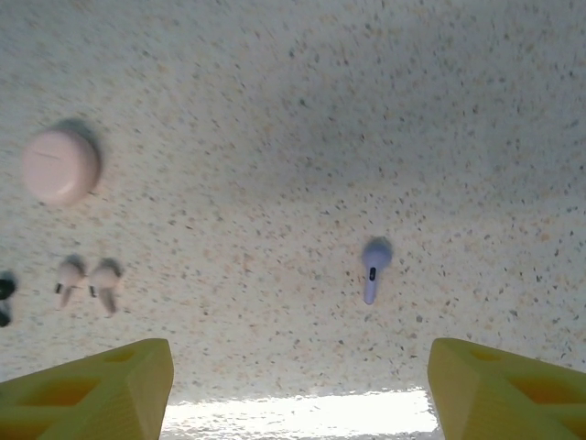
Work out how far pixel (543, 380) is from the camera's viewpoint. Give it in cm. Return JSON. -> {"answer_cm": 7.0}
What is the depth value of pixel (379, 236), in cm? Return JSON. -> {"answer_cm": 20.8}
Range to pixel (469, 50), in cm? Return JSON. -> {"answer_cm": 20.3}
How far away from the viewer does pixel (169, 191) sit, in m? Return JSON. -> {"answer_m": 0.229}
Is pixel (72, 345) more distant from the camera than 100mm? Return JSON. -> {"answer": true}
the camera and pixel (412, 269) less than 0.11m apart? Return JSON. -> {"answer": false}
